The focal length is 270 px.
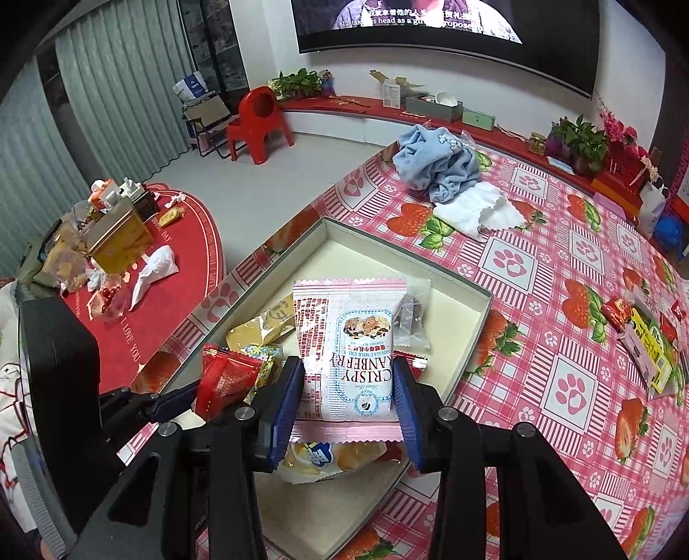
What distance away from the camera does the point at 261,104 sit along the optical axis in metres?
1.39

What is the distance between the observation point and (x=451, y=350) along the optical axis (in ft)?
0.77

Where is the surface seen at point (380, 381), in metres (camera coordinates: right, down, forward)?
(0.014, 0.037, 0.108)

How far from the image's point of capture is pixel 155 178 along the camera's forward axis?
2.01 meters

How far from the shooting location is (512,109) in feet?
3.20

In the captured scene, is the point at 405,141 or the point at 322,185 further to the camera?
the point at 322,185

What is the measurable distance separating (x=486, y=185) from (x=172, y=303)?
0.61 meters

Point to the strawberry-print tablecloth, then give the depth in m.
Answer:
(560, 301), 0.248 m

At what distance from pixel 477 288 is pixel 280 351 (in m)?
0.20

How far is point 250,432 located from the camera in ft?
0.23

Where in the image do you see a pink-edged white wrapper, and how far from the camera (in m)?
(349, 345), 0.115 m

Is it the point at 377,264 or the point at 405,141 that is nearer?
the point at 377,264

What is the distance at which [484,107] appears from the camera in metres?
1.07

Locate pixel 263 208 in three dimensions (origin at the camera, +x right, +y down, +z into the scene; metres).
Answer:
(-0.452, -0.469, 1.337)

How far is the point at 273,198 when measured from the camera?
137.4 centimetres

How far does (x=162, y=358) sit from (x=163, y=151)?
2984 mm

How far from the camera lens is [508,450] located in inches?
2.40

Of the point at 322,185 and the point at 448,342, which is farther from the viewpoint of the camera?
the point at 322,185

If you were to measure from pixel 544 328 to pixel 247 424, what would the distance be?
298 mm
